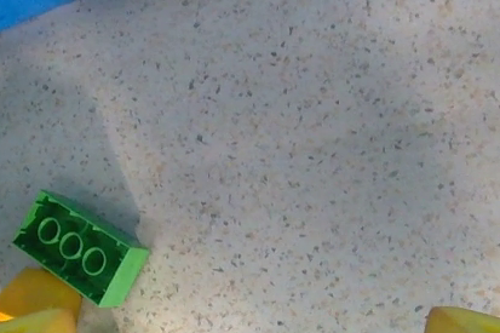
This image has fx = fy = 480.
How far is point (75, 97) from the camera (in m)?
0.281
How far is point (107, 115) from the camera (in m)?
0.271
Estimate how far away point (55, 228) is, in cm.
24.6
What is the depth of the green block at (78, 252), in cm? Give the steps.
True span: about 3.4 cm
Edge pixels: (63, 279), (98, 218)
Span in the image = sqrt((98 - 63)^2 + (279 - 218)^2) = 70 px
Depth = focal length * true span / span in the image = 480 * 3.4 / 70 = 23.3 cm
